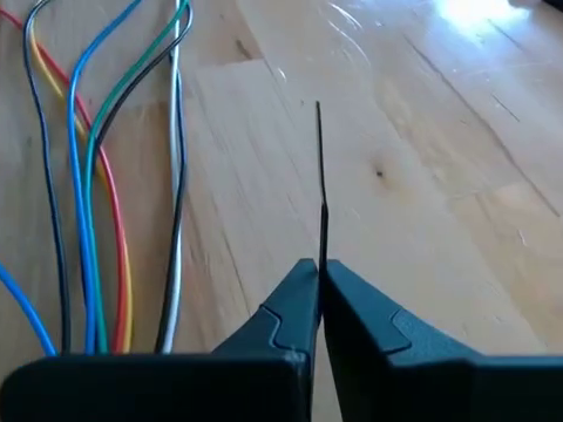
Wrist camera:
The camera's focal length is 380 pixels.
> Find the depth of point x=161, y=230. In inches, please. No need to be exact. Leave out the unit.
6
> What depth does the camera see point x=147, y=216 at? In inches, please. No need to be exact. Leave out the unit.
6
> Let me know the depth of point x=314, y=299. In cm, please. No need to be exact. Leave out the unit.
8
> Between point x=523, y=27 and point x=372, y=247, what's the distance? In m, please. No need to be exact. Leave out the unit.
0.20
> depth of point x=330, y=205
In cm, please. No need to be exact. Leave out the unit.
16
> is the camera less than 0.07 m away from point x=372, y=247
No.
